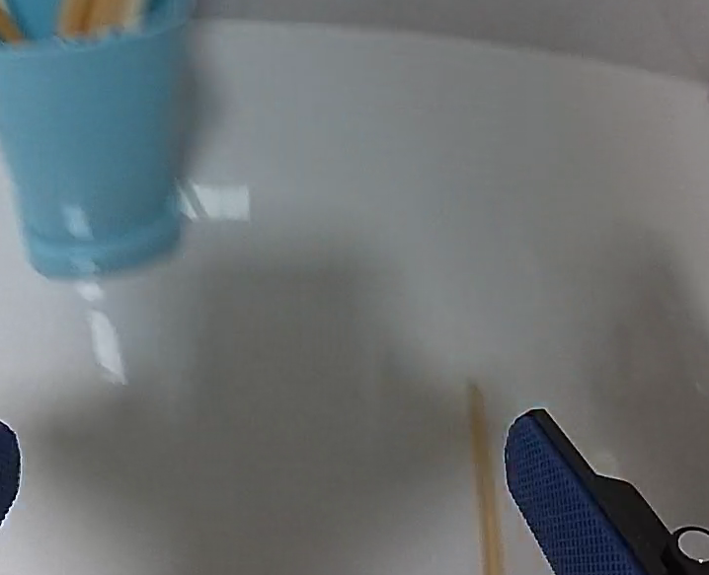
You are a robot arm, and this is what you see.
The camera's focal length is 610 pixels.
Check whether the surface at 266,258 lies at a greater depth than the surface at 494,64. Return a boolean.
false
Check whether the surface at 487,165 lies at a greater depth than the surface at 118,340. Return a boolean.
true
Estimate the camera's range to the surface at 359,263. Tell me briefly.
The z-distance from the camera to the surface at 359,263 is 300 mm.
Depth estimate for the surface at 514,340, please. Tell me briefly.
The depth of the surface at 514,340 is 301 mm.
